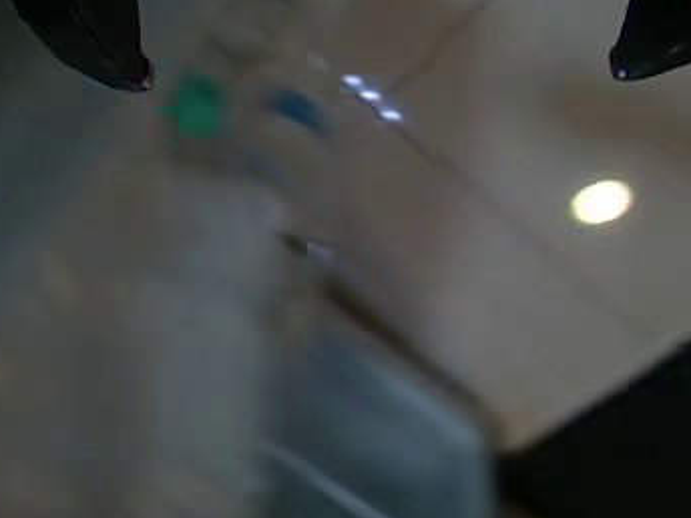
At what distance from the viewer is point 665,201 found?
89.0cm

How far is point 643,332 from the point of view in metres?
0.98

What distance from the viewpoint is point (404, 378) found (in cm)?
102.2

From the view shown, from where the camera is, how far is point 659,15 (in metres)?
0.10

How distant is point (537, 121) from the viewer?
33.39 inches

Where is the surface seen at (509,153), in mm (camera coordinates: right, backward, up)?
(178, -867, 117)

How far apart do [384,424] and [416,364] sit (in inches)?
3.40

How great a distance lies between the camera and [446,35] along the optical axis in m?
0.80

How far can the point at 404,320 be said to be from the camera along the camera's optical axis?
98.3cm

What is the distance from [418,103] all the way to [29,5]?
780 mm

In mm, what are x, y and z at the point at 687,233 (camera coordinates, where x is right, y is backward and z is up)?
(386, -909, 30)

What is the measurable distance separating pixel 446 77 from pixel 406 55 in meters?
0.05

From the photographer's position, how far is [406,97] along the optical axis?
83.9 cm

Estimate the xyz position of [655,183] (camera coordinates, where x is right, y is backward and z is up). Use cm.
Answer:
(34.1, -88.0, 8.4)

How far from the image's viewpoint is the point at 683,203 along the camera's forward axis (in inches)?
35.06
